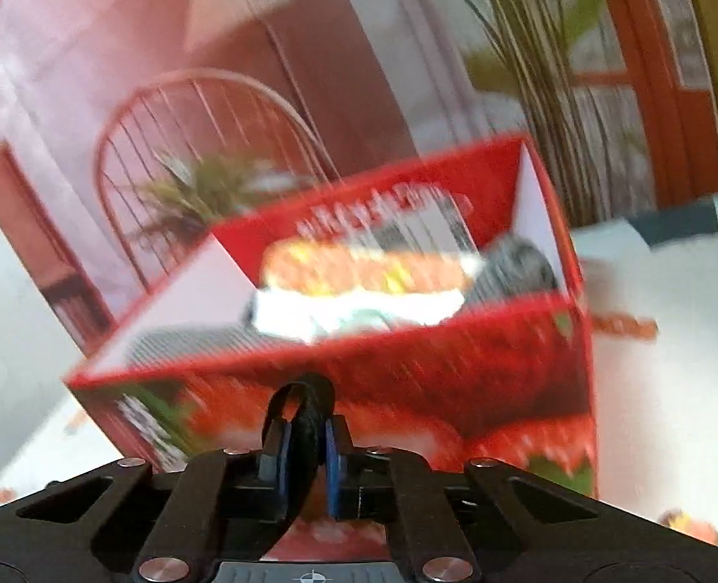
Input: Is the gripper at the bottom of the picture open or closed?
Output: Closed
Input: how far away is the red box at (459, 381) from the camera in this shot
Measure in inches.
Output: approx. 7.3 in
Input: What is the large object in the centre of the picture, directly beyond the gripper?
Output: An open red box
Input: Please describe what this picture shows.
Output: A black gripper holds a dark strap or cord in front of an open red box with strawberries printed on it, which contains several items, while a chair and plants are visible in the background.
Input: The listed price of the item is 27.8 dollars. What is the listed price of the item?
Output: 27.8 dollars
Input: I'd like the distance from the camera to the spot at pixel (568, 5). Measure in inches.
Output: approx. 16.9 in
